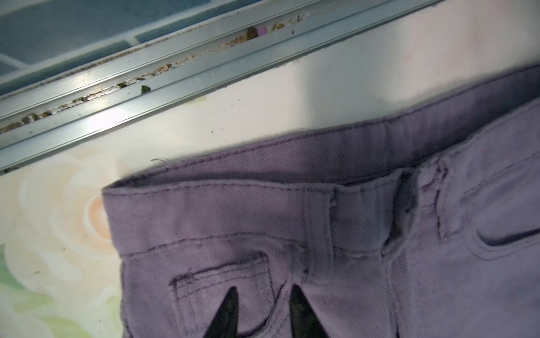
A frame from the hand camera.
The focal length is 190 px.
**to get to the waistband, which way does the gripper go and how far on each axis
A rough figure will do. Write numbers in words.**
Twenty-six millimetres right, then thirty-seven millimetres up, then thirty-four millimetres forward.

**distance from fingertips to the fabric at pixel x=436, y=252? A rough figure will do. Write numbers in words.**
One hundred twenty-seven millimetres.

